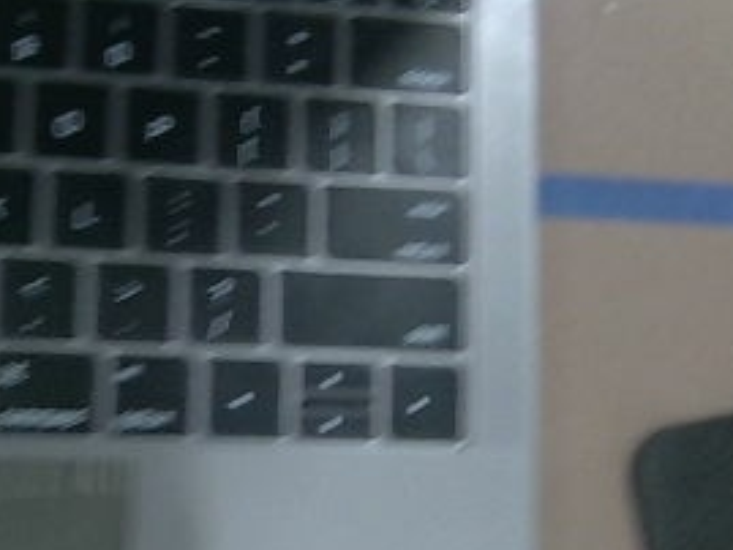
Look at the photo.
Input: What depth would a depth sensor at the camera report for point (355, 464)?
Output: 10.2 inches
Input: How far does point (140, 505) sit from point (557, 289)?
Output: 4.1 inches
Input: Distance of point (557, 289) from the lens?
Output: 11.3 inches
